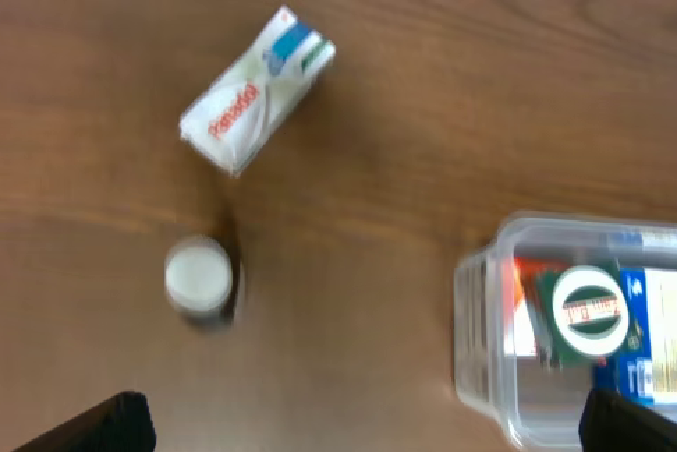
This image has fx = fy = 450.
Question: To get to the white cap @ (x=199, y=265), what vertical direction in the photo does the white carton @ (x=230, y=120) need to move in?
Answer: down

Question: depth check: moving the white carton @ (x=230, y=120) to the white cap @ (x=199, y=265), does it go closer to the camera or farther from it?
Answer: closer

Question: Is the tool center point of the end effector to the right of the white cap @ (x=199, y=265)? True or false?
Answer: true

